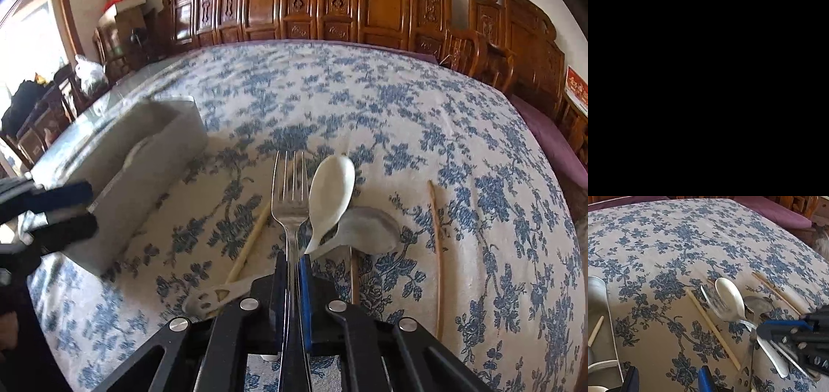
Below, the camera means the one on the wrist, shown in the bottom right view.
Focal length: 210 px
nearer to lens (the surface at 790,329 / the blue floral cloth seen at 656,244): The surface at 790,329.
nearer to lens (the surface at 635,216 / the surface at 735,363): The surface at 735,363.
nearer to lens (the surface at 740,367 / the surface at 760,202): The surface at 740,367.
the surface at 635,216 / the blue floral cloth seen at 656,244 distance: 19.6 cm.
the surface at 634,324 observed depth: 23.3 cm.
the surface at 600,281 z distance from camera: 20.8 cm.
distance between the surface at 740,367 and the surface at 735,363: 0.8 cm.
